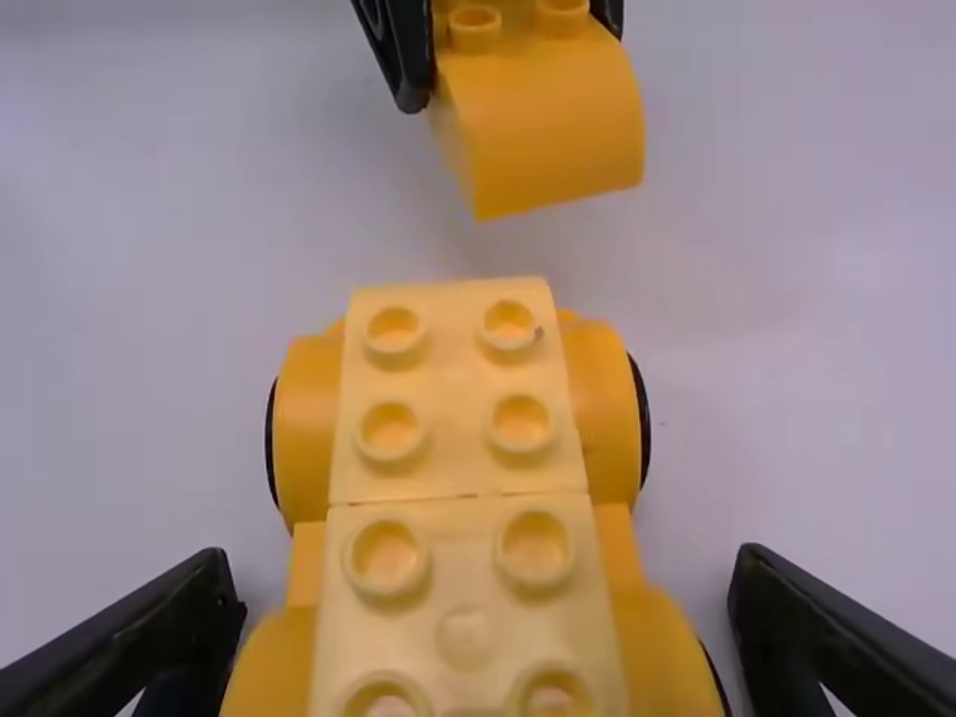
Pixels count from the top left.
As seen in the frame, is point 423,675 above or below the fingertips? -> below
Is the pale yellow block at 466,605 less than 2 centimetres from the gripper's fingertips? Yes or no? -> no
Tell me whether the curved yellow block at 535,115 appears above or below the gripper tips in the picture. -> above
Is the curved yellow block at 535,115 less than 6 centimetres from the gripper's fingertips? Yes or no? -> no
